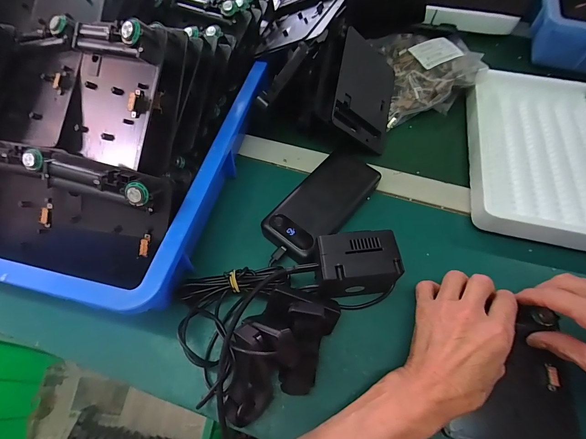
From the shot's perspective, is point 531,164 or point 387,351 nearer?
point 387,351

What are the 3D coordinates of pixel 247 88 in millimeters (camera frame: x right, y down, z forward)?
(-57, -166, 392)

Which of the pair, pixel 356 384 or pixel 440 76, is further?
pixel 440 76

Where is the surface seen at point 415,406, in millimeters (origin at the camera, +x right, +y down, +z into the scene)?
(97, 149, 246)

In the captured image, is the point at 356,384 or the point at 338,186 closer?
the point at 356,384

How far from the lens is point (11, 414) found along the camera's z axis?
835mm

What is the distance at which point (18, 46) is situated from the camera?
1.130 ft

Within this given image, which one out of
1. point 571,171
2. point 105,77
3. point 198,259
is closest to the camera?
point 105,77

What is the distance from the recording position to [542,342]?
0.934ft

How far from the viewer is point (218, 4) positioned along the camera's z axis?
387 mm

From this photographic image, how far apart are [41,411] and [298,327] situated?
1.100m

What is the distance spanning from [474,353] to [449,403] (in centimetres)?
4.4

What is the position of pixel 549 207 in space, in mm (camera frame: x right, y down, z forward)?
(313, -15, 377)

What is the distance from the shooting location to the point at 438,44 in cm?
47.4

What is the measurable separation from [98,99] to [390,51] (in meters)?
0.414

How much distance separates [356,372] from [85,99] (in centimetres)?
37.9

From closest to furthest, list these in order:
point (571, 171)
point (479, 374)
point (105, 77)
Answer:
point (479, 374) < point (105, 77) < point (571, 171)

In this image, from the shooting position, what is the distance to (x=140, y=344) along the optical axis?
0.317 metres

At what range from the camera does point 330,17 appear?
381mm

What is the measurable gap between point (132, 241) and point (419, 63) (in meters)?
0.454

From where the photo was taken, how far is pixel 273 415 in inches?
11.16

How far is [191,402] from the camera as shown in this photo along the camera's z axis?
29.1 centimetres

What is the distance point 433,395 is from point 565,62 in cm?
59.9
